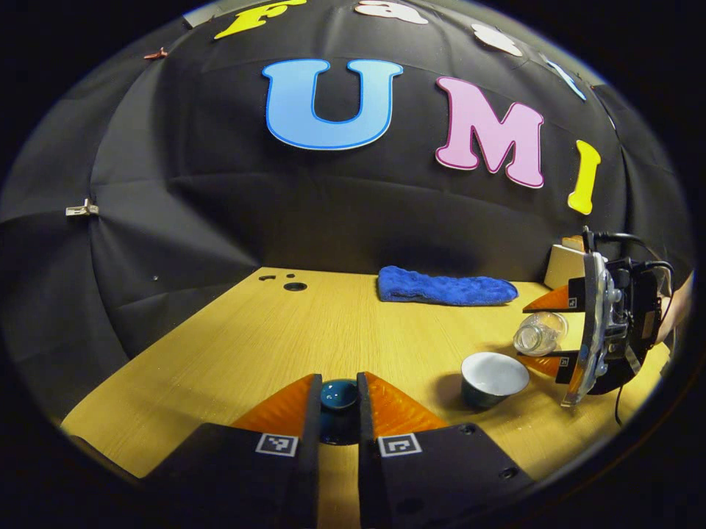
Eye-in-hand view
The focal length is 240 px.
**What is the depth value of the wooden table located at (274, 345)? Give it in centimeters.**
29.3 centimeters

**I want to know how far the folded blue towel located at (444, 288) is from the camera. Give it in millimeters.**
552 millimeters

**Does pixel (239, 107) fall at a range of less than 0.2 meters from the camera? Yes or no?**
no

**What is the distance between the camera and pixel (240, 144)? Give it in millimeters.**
445 millimeters

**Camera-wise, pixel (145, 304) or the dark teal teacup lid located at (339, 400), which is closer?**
the dark teal teacup lid located at (339, 400)

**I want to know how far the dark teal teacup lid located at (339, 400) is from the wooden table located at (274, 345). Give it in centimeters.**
22.2 centimeters

